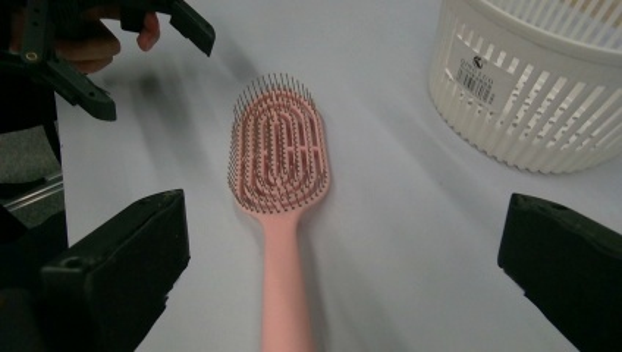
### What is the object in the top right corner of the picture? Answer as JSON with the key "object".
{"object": "white plastic basket"}

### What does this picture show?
A pink hairbrush lies on a pale tabletop next to a white plastic basket, with black gripper parts at the edges of the view.

### How far is the brush at pixel x=280, y=154 from the basket at pixel x=536, y=81, in mm? No need to be exact.
164

### Can you measure pixel x=471, y=253 to pixel x=344, y=204, in mm? No need to be exact.
86

### Guess how far the brush at pixel x=280, y=154 is from the lens. (Unit: mm) No need to be exact.
241

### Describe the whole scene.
A pink hairbrush with dark bristles lies on a pale table, its handle pointing toward the bottom of the picture. A white slotted plastic basket with a barcode label stands at the upper right. Black gripper jaws come in from both sides, and a hand is visible near another black device at the upper left.

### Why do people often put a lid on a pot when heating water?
A lid keeps heat in, so the water boils sooner.

### In this picture, how far from the camera is the basket at pixel x=536, y=81, in mm? No need to be exact.
169

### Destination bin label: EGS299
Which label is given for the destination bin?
EGS299

